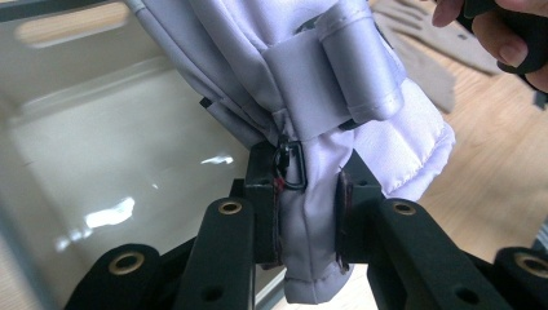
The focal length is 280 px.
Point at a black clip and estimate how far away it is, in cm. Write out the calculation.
Pixel: (290, 147)
Edges: (285, 135), (292, 189)
Size in pixels = √((292 - 285)² + (189 - 135)²) = 54 px
Actual size ≈ 1.6 cm
Depth = focal length · actual size / size in pixels = 280 · 1.6 / 54 = 8.3 cm
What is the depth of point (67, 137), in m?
0.255
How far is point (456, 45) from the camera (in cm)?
47.9
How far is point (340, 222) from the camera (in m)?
0.081
